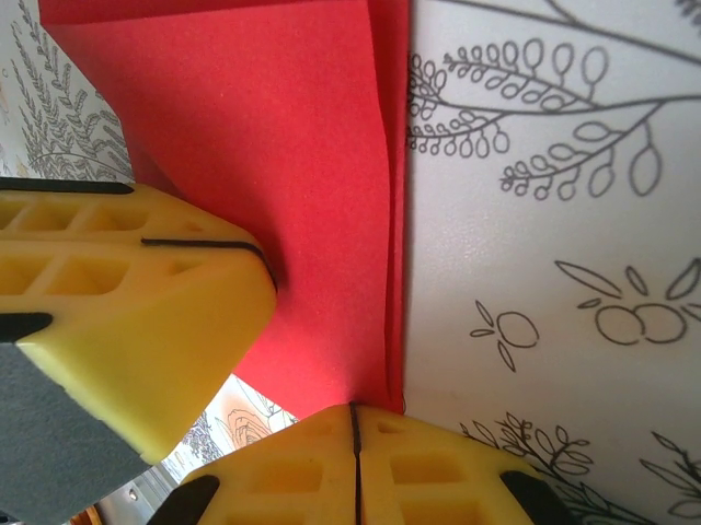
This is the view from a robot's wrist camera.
Input: How much lateral travel brings the tool tip in line with the red paper at x=249, y=103?
Output: 1.9 centimeters left
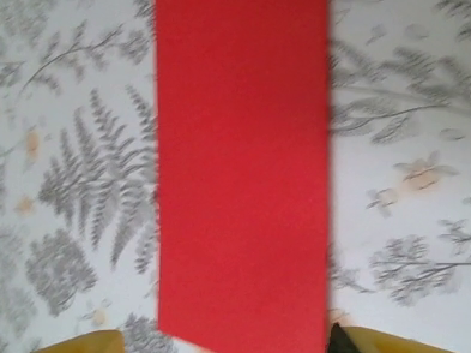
Input: How much lateral travel brings the tool tip in line with the red paper sheet at x=242, y=107?
Output: 0.8 centimeters right
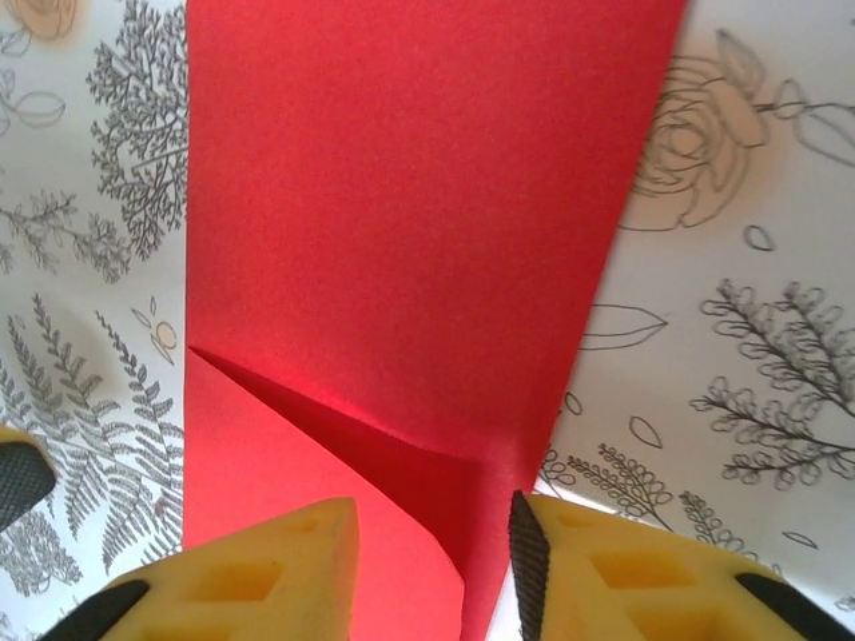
Input: How much lateral travel brings the tool tip in line with the red paper at x=410, y=166?
Output: 0.5 centimeters left
